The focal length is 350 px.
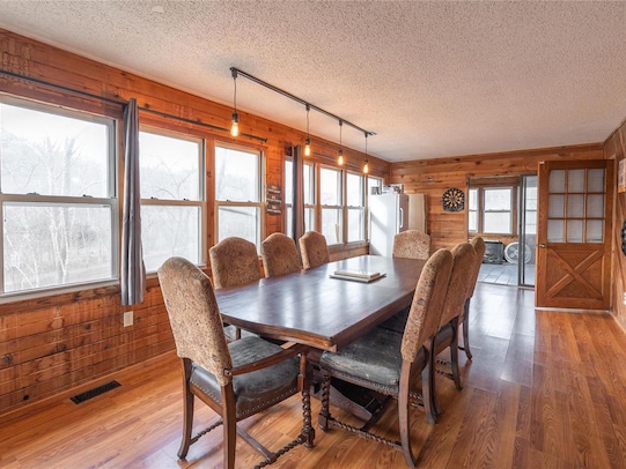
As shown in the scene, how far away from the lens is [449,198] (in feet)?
22.3

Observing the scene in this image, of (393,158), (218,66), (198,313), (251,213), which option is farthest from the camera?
(393,158)

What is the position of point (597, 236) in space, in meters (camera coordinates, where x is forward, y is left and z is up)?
(4.57, -3.68, -0.02)

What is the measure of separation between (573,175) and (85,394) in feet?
19.0

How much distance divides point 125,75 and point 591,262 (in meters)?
5.64

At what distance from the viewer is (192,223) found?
346 centimetres

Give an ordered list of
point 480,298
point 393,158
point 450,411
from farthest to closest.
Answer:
1. point 393,158
2. point 480,298
3. point 450,411

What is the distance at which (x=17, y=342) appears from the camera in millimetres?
2263

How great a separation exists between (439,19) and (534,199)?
746cm

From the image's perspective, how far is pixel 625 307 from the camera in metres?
3.86

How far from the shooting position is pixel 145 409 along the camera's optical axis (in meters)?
2.33

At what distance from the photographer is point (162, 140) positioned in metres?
3.17

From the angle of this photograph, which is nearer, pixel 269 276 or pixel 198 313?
pixel 198 313

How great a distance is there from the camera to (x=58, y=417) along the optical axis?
2234mm

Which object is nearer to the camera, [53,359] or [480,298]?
[53,359]

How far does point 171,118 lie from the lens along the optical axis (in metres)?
3.12

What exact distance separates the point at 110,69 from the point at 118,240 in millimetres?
1310

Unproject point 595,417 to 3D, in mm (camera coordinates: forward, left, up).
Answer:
(2208, -1766, -1147)

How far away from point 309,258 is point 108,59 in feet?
7.63

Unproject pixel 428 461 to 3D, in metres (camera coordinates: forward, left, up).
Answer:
(1.84, -0.60, -1.18)

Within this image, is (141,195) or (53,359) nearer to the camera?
(53,359)

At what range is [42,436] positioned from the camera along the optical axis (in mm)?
2052

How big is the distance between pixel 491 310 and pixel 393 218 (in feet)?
7.23
